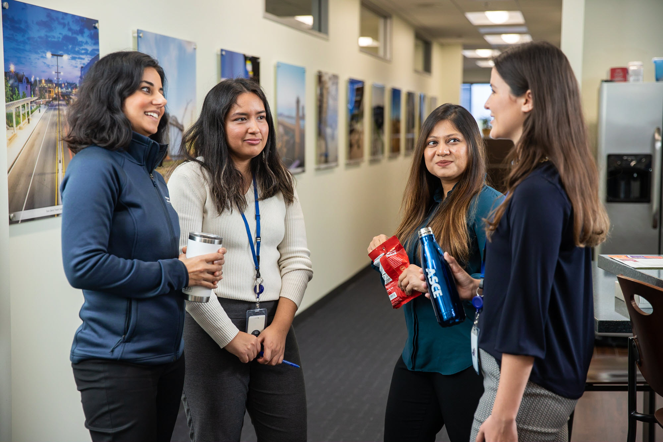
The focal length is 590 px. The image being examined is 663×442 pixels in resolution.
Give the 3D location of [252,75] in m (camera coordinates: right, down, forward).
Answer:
(-0.54, -0.98, 3.97)

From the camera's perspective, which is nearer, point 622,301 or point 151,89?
point 151,89

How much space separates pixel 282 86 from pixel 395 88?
139 inches

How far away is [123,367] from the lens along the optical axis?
1368mm

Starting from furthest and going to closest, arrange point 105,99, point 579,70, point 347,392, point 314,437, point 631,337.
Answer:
point 579,70
point 347,392
point 314,437
point 631,337
point 105,99

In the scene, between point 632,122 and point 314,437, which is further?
point 632,122

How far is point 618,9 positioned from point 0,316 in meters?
5.37

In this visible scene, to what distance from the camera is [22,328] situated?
2.21 m

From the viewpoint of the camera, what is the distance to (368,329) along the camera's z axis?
15.8 ft

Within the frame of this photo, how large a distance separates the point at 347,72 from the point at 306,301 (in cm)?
238

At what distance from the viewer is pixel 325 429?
2941 millimetres

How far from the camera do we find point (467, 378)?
158cm

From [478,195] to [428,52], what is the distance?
28.0ft

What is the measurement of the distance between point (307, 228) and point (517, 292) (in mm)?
3853

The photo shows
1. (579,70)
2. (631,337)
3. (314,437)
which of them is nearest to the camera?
(631,337)

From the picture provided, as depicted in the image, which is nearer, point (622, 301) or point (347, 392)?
point (622, 301)

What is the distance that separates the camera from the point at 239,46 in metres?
3.84

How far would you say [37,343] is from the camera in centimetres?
229

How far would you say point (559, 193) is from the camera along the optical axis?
3.50 feet

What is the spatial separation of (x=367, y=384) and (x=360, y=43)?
4.09 meters

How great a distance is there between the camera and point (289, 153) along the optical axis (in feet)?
14.7

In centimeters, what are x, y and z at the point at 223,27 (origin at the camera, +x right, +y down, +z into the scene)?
(-67, -120, 363)

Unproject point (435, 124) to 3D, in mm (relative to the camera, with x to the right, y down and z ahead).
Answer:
(311, -291, 1765)
